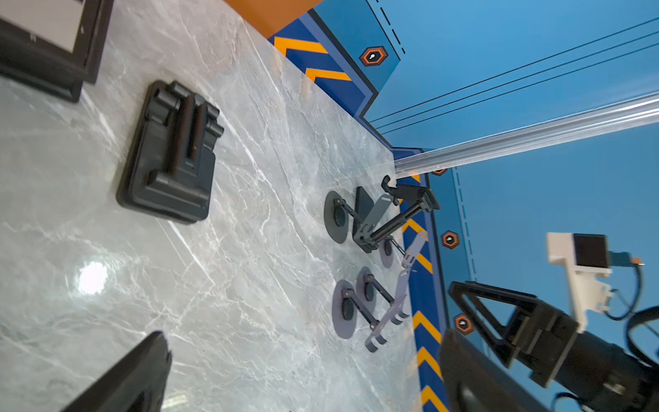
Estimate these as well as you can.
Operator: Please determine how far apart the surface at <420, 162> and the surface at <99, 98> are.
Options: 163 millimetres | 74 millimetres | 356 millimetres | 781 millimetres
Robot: 781 millimetres
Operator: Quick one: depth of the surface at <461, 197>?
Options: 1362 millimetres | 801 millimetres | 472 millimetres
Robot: 801 millimetres
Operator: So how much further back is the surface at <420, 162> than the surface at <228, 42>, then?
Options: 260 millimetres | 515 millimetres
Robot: 515 millimetres
